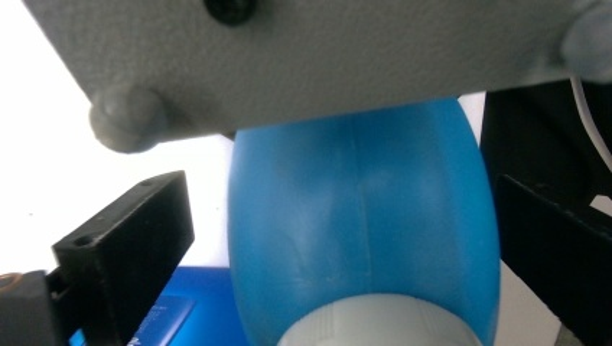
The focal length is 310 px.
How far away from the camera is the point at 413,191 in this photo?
5.8 cm

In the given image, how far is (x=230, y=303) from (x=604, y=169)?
1.246 ft

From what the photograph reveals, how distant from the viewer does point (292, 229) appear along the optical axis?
0.074 metres

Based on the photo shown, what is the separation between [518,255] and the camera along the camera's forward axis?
84 millimetres

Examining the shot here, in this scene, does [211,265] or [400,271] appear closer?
[400,271]

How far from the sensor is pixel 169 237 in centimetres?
8.5

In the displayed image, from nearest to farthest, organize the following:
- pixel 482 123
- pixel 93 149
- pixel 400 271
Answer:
pixel 400 271 < pixel 482 123 < pixel 93 149

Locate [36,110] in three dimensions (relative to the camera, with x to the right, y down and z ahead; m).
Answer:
(-0.230, -0.054, 0.266)

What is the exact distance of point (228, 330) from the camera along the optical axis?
0.228m

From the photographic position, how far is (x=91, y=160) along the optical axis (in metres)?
0.278

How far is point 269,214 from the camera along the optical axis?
0.076 m

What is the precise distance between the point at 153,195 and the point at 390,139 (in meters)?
0.058

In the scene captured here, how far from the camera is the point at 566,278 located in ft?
0.233

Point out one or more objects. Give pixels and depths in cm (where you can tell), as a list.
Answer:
- pale cap (378, 325)
- bottle (361, 222): 5.9 cm

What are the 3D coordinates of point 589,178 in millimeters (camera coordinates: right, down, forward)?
(292, 5, 320)

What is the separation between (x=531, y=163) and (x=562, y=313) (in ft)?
1.027

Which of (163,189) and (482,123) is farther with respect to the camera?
(482,123)

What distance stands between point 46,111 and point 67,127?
0.020 m
